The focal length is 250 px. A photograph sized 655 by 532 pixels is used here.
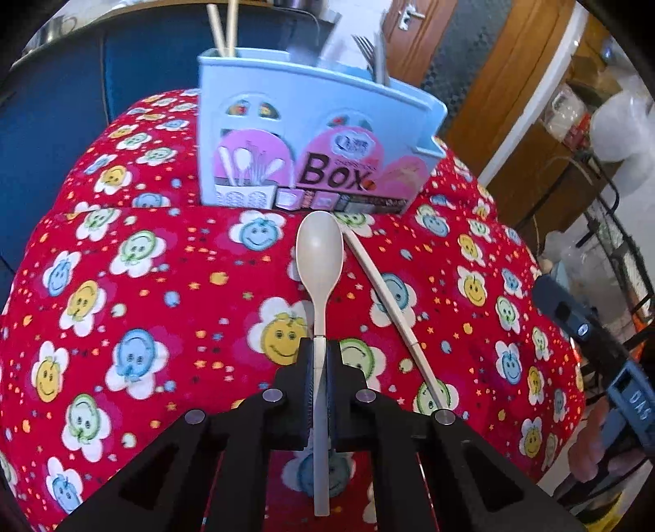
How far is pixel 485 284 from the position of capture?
7.74 inches

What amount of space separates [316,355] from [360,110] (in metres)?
0.140

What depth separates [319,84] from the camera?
108mm

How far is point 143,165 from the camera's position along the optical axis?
0.180m

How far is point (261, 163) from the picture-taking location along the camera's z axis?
0.483 feet

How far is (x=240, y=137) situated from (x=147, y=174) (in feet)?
0.409

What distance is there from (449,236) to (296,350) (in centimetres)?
18.1

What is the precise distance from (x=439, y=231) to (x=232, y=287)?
0.187m

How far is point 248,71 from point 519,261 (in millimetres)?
331

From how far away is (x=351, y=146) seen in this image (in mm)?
149

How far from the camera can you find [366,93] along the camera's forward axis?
0.380ft

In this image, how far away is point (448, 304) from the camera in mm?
173

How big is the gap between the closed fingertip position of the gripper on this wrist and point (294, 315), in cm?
2.4

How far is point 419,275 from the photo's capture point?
0.590 ft

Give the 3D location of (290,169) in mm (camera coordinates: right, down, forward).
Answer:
(-21, -74, 156)

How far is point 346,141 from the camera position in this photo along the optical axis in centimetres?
14.4

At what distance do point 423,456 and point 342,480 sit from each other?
5.7 centimetres

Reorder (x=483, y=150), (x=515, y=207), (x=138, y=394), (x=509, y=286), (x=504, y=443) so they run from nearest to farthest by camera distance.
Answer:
(x=138, y=394)
(x=504, y=443)
(x=509, y=286)
(x=515, y=207)
(x=483, y=150)

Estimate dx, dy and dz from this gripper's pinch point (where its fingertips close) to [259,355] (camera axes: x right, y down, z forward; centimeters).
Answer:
(-3.2, 0.5, -0.5)

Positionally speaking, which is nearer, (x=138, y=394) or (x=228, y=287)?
(x=138, y=394)

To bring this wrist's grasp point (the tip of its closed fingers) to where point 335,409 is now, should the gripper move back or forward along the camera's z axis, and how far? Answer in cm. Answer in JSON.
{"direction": "back", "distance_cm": 5.5}

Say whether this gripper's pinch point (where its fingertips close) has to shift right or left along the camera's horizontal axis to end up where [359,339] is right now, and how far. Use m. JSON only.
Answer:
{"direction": "right", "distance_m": 0.022}

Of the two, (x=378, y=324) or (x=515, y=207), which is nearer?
(x=378, y=324)

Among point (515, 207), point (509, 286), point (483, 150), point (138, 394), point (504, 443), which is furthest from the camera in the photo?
point (483, 150)

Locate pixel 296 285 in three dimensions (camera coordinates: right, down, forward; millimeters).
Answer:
(-15, 3, 150)

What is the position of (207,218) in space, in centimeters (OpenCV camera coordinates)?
(-8.1, -4.4, 16.3)

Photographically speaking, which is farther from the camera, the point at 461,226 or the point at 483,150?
the point at 483,150
